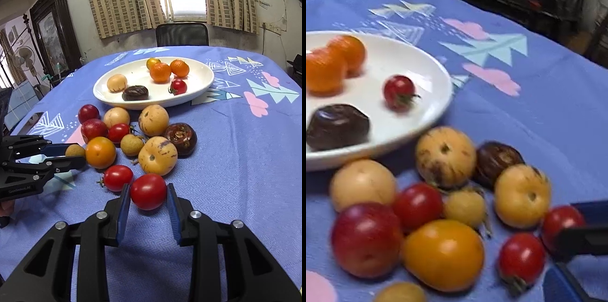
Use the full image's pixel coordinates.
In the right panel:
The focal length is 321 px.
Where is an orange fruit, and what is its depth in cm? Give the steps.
Pixel: (443, 255)
Edge pixels: (405, 237), (481, 271)
Size in pixels = √((481 - 405)² + (271 - 237)²) = 83 px
Actual size ≈ 4.2 cm
Depth = focal length × actual size / size in pixels = 321 × 4.2 / 83 = 16.2 cm
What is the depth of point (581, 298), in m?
0.084
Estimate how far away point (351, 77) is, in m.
0.328
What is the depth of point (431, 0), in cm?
59.6
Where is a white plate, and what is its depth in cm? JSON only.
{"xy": [412, 58], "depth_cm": 33.8}
